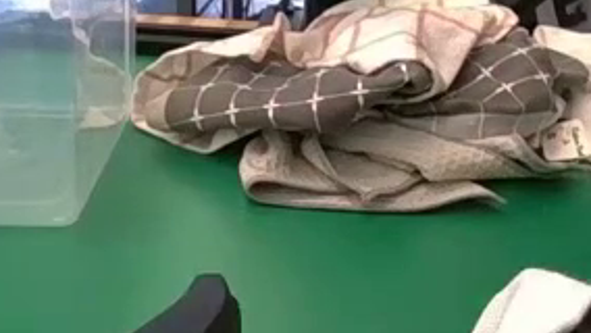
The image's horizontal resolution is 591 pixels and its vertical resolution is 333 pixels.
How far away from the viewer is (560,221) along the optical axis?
459mm

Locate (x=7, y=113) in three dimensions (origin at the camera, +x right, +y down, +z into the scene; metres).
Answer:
(-0.170, -0.031, 0.402)

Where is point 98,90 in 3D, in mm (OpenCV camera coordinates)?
(-133, -51, 462)

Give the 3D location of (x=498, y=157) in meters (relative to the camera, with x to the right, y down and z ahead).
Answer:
(0.147, -0.006, 0.487)

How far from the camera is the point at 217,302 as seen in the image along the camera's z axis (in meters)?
0.094

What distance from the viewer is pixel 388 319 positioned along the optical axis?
0.356m

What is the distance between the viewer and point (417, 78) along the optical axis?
472mm

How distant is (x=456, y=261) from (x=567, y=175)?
16.9 centimetres

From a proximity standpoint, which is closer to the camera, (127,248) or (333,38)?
(127,248)

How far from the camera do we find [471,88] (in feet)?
1.675

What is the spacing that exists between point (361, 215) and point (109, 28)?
8.56 inches

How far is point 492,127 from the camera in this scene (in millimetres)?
499

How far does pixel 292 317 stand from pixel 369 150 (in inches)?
6.87

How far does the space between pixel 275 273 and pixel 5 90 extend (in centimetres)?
18.9

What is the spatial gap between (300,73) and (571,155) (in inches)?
8.81

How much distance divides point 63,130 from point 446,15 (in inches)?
11.62

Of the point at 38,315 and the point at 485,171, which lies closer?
the point at 38,315

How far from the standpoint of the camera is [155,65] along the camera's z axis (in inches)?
22.34

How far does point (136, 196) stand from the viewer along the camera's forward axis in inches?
18.33

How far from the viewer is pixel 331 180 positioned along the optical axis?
1.564ft

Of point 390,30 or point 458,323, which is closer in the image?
point 458,323
